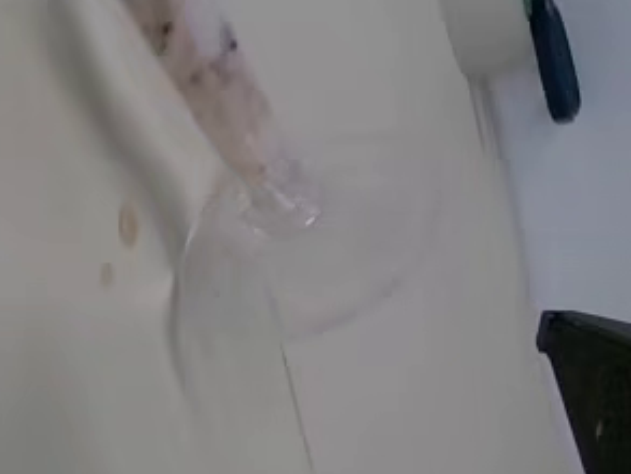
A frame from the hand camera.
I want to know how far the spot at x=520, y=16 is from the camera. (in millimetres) approximately 609 millimetres
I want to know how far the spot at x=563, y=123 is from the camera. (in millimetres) approximately 749 millimetres
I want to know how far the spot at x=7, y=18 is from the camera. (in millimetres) approximately 173 millimetres
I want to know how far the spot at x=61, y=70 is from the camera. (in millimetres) approximately 191 millimetres
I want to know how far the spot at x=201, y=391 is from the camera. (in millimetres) approximately 232 millimetres
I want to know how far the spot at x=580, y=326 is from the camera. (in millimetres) approximately 98 millimetres
